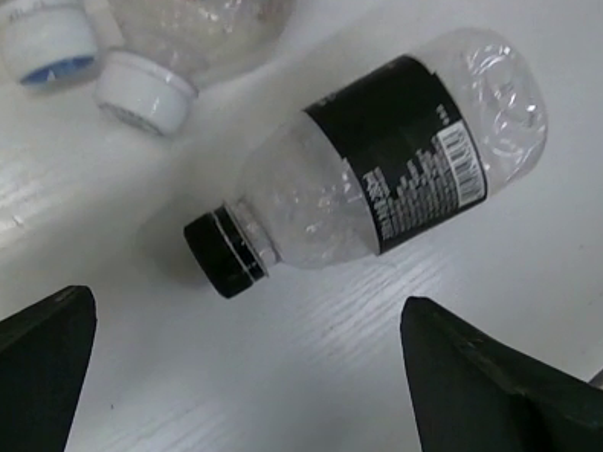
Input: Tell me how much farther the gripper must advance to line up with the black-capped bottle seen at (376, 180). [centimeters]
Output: The black-capped bottle seen at (376, 180): 5.8 centimetres.
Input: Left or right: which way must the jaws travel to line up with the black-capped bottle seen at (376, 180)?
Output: From what I can see, right.
